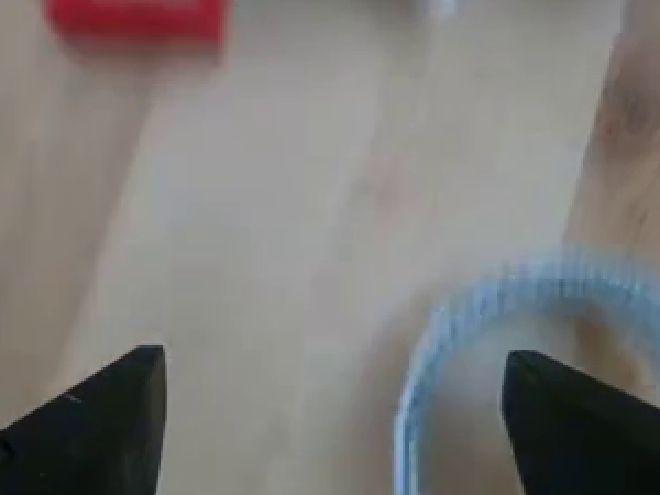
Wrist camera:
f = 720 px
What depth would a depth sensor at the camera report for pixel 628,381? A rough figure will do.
14 centimetres
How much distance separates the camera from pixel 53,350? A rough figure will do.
13 centimetres
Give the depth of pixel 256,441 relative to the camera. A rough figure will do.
14 centimetres
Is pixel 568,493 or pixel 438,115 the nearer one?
pixel 568,493
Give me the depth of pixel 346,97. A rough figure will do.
15 centimetres
